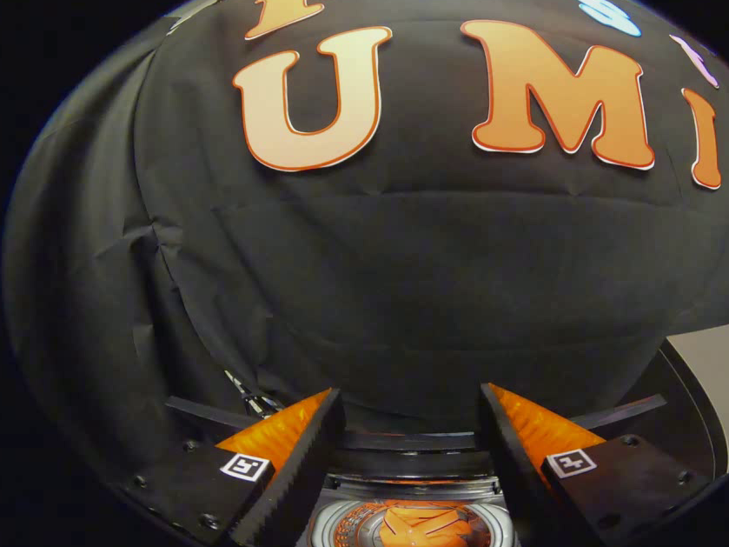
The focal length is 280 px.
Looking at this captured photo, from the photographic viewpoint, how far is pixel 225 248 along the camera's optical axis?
632 millimetres

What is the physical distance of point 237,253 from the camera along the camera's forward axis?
0.637 metres

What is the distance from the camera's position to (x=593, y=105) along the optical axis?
0.276 m

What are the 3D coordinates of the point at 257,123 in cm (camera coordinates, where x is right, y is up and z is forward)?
(-22.6, 33.5, 46.2)

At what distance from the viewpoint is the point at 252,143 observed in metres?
0.487

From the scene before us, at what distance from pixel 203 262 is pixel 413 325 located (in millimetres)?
521

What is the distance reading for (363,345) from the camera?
0.647 m

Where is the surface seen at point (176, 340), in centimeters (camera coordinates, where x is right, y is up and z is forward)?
(-49.8, -18.5, 60.3)

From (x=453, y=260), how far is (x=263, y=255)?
1.343 feet

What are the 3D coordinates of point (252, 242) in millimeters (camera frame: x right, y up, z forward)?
(-256, 82, 609)

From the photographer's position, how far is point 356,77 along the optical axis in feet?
1.226

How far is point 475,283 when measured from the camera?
19.61 inches

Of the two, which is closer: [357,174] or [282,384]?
[357,174]

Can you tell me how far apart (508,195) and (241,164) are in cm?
52.3

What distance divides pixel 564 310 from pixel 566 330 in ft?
0.210

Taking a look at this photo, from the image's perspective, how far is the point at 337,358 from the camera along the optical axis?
27.39 inches

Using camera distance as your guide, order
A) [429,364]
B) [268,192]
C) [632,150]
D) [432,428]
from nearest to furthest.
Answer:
[632,150] < [268,192] < [429,364] < [432,428]

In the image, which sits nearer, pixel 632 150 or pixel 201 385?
pixel 632 150

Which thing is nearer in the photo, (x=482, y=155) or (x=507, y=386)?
(x=482, y=155)

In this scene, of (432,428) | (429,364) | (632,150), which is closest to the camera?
(632,150)

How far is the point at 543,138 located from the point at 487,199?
16.0 centimetres

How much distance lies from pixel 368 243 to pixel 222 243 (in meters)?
0.368

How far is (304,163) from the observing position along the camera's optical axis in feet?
1.579
